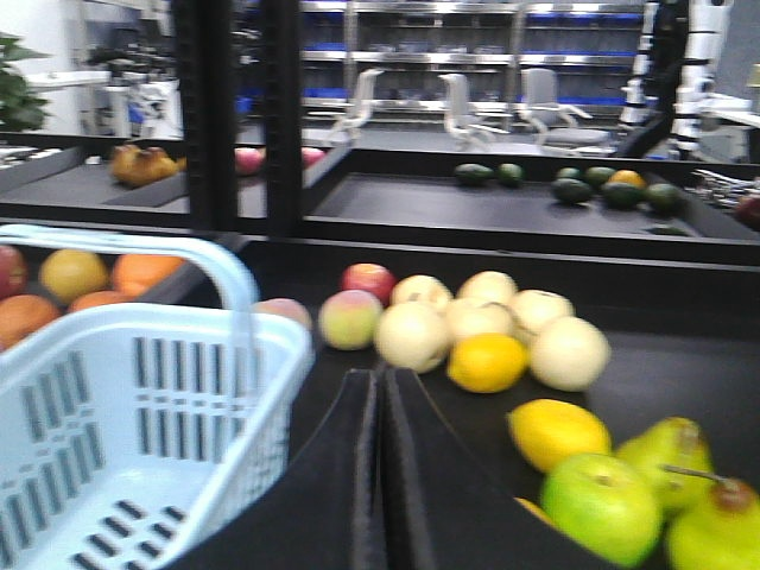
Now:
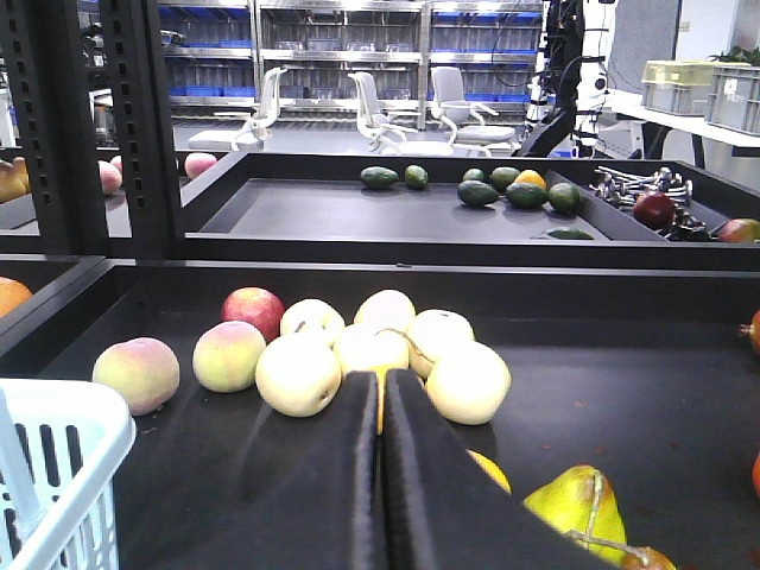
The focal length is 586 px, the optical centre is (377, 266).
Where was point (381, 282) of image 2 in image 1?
[483, 264]
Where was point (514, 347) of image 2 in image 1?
[608, 331]
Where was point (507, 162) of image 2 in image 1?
[603, 162]
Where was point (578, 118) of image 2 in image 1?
[677, 121]
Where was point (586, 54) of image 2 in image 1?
[688, 56]
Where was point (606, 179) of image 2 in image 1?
[703, 182]
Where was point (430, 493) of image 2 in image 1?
on the gripper
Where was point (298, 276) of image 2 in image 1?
[405, 256]
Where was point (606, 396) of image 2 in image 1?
[698, 377]
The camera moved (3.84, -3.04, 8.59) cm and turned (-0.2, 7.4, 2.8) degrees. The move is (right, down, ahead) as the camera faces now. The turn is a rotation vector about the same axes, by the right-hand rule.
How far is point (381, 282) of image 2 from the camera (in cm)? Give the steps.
Match in image 1: (483, 264)
Lens distortion: small
Corrected for the turn = (483, 264) rotated by (0.2, -7.4, -2.8) degrees = (406, 259)
Parallax in x = 406 − 381 = 25 px
Pixels from centre = 406 − 377 = 29 px
Depth = (focal length × move right − pixels from centre × move ahead) ÷ parallax = (586 × 3.84 − 29 × 8.59) ÷ 25 = (2250.24 − 249.11) ÷ 25 = 2001.13 ÷ 25 = 80.0 cm
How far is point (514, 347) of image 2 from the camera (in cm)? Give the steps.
Match in image 1: (608, 331)
Lens distortion: small
Corrected for the turn = (608, 331) rotated by (0.2, -7.4, -2.8) degrees = (527, 317)
Parallax in y = 317 − 347 = -30 px
Pixels from centre = 317 − 266 = 51 px
Depth = (focal length × move down − pixels from centre × move ahead) ÷ parallax = (586 × (-3.04) − 51 × 8.59) ÷ (-30) = (-1781.44 − 438.09) ÷ (-30) = -2219.53 ÷ (-30) = 74.0 cm
